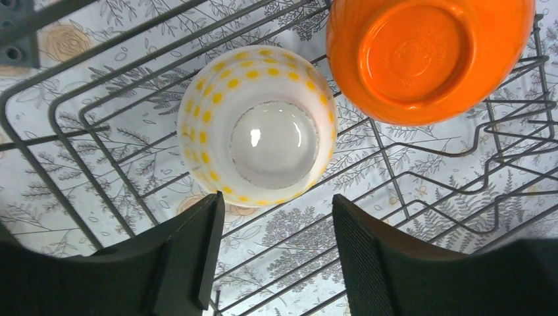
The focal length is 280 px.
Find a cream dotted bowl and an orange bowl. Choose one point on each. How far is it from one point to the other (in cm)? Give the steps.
Cream dotted bowl: at (258, 118), depth ≈ 15.0 cm
Orange bowl: at (423, 54), depth ≈ 14.1 cm
Gap in the image plane ≈ 8.9 cm
Depth gap = 15.0 - 14.1 = 0.9 cm
Distance = sqrt(gap in the image plane^2 + depth gap^2) = sqrt(8.9^2 + 0.9^2) = 8.9 cm
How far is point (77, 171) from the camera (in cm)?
21.9
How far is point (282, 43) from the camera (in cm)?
22.8
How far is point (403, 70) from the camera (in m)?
0.15
